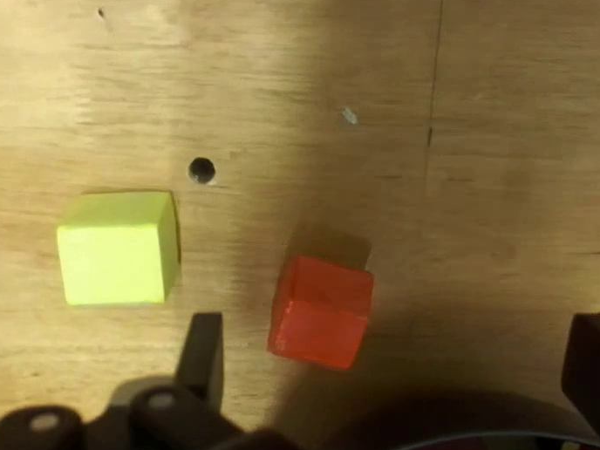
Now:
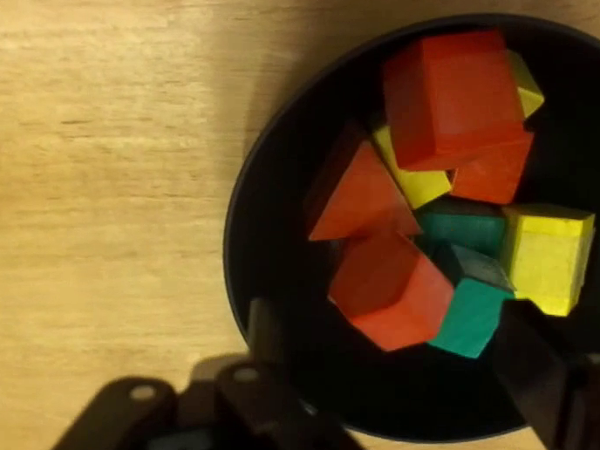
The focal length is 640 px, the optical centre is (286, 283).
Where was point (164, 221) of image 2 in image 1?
out of view
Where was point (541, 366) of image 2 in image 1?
on the gripper
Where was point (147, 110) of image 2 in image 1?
hidden
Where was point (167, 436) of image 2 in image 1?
on the gripper
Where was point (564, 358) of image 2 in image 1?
on the gripper
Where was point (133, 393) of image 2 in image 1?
on the gripper
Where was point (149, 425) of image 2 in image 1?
on the gripper
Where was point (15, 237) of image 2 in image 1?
out of view
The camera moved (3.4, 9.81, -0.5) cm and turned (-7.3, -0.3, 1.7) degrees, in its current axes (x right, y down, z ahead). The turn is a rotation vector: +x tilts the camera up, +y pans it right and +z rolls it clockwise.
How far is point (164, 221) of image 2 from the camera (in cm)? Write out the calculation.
Match in image 1: out of view, so can't triangulate
Depth by eye ~ 29.9 cm
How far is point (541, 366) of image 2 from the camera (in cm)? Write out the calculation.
Match in image 1: it moves with the camera, so can't triangulate
Depth by eye ~ 14.1 cm
